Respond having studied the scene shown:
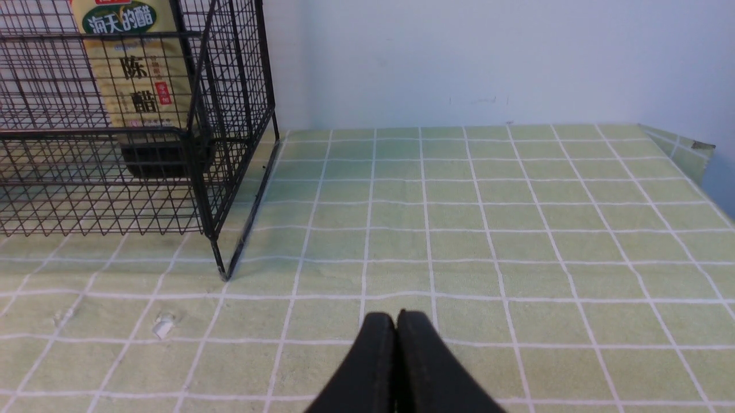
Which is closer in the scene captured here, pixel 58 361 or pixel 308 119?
pixel 58 361

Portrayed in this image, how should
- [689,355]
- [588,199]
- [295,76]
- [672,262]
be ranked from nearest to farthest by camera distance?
[689,355] → [672,262] → [588,199] → [295,76]

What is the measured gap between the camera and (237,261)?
40.5cm

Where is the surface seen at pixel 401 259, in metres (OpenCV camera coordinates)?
(0.018, 0.034, 0.403)

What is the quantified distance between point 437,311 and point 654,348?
0.137 metres

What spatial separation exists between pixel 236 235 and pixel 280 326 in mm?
113

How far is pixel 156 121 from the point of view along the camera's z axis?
411 millimetres

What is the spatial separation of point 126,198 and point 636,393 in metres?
0.428

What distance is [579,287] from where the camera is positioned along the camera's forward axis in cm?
37.5

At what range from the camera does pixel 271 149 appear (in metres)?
0.561

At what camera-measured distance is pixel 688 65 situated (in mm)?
568

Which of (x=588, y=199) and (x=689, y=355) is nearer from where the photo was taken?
(x=689, y=355)

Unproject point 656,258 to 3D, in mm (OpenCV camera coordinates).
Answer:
(214, 33, 403)

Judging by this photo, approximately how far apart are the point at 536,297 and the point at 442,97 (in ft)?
0.960

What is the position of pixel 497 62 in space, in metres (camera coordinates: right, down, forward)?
(0.128, -0.165, 0.562)

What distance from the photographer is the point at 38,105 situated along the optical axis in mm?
560

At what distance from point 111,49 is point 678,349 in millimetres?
432

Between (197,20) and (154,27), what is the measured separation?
0.152 meters

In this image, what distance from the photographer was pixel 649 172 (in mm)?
512

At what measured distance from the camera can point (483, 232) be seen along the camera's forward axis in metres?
0.430

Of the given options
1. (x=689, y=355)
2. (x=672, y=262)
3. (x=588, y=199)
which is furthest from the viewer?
(x=588, y=199)

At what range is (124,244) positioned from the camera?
0.423m

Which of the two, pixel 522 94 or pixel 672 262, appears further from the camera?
pixel 522 94
